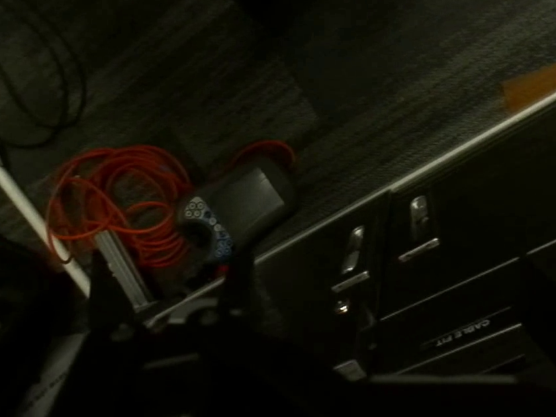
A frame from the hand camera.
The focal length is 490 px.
- From the camera, how far is pixel (57,87)?
- The distance from the camera to pixel (57,87) is 44.3 inches.
- Next: pixel (320,266) or pixel (170,235), which is closer to the camera?
- In the depth comparison of pixel (320,266) and pixel (170,235), the closer one is pixel (320,266).
- Give me the range from the camera to pixel (145,265).
- Relative to the camera, pixel (145,265) sits at a depth of 46.7 inches.
- Estimate how far pixel (299,253) lies from pixel (57,87) in the physical scene.
- As the crow flies, pixel (57,87) to pixel (299,253) is 27.8 inches.
- distance from camera to pixel (501,8)?
- The range from the camera to pixel (501,8) is 34.6 inches.
